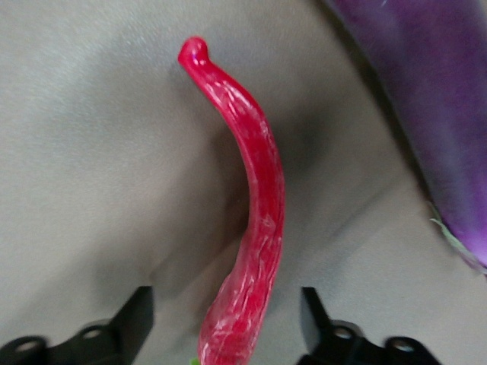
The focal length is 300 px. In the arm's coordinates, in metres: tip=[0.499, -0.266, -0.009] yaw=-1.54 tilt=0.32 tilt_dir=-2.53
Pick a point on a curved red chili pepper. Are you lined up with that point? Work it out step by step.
Curved red chili pepper: pixel (230, 328)
Where the gripper would land: (227, 297)
Offset right in the image ≈ -0.001 m
Offset up in the image ≈ 0.005 m, ignoring height (the point only appears below the landing spot because of the viewpoint)
Image right, in the arm's axes = (cos(yaw), sin(yaw)) = (cos(-1.54), sin(-1.54)) = (0.031, -1.000)
Image up, in the arm's axes = (-sin(yaw), cos(yaw)) = (1.000, 0.031)
Move = offset right × image right + offset up × image up = -0.001 × (0.031, -1.000) + 0.005 × (1.000, 0.031) = (0.005, 0.001) m
New position = tip + move = (0.499, -0.266) + (0.005, 0.001) = (0.504, -0.265) m
Length of the move = √(0.005² + 0.001²) = 0.005 m
Lined up (within 0.02 m)? 0.005 < 0.02, so yes
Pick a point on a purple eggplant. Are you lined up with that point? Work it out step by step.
Purple eggplant: pixel (424, 46)
Where the gripper would land: (227, 297)
Offset right in the image ≈ 0.077 m
Offset up in the image ≈ 0.125 m
Image right, in the arm's axes = (cos(yaw), sin(yaw)) = (cos(-1.54), sin(-1.54)) = (0.031, -1.000)
Image up, in the arm's axes = (-sin(yaw), cos(yaw)) = (1.000, 0.031)
Move = offset right × image right + offset up × image up = 0.077 × (0.031, -1.000) + 0.125 × (1.000, 0.031) = (0.127, -0.073) m
New position = tip + move = (0.499, -0.266) + (0.127, -0.073) = (0.626, -0.339) m
Length of the move = √(0.127² + (-0.073)²) = 0.146 m
Lined up (within 0.02 m)? 0.146 ≥ 0.02, so no
